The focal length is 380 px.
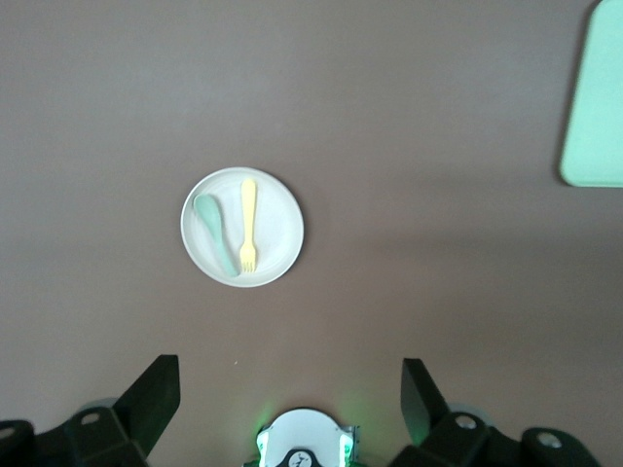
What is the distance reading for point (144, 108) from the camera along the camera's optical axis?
22.79 inches

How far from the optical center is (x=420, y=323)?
0.660m

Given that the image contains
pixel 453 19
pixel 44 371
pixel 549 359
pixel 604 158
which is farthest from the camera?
pixel 44 371

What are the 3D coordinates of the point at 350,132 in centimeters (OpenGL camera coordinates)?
(5.6, 16.1, -57.7)

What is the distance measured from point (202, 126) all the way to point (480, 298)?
53.6 cm

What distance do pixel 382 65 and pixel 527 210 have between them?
0.322 metres

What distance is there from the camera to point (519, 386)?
0.686 metres

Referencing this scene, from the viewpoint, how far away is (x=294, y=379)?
2.306ft

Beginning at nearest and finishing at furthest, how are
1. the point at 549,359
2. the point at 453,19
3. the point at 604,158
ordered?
the point at 453,19 → the point at 604,158 → the point at 549,359

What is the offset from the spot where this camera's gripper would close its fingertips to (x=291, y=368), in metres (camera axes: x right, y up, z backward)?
(-0.032, -0.179, -0.532)

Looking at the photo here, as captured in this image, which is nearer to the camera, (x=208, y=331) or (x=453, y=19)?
(x=453, y=19)

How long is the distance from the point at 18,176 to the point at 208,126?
33.5 cm

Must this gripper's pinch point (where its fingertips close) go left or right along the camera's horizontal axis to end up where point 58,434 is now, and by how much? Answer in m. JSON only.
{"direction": "left", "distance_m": 0.060}

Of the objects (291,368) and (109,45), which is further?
(291,368)

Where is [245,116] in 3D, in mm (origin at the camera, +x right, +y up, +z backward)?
(-105, 186, -576)

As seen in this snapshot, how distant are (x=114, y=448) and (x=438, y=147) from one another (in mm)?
576

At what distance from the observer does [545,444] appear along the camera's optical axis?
96 millimetres

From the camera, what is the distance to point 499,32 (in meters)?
0.531

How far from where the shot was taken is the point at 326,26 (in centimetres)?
53.8

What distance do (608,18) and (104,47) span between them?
71.8 cm

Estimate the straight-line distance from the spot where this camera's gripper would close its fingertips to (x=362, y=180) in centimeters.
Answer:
46.6

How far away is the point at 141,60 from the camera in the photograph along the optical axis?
22.05 inches

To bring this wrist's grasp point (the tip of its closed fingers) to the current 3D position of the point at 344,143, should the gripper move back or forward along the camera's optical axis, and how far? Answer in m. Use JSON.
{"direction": "forward", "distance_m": 0.417}

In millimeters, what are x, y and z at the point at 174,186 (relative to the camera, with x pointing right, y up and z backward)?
(-227, 84, -612)

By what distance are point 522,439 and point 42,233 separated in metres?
0.756

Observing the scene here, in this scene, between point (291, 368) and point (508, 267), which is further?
point (291, 368)

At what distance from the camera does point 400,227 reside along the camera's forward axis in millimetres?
614
